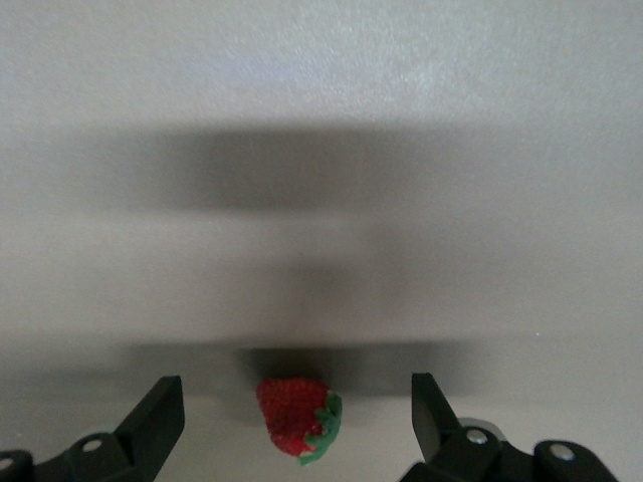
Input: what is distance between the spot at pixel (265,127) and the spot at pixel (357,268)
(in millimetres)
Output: approximately 62 millimetres
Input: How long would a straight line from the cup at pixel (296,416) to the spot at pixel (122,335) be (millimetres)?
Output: not in frame
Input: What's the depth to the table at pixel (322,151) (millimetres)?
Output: approximately 136 millimetres
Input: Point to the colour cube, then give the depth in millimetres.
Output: colour cube not visible
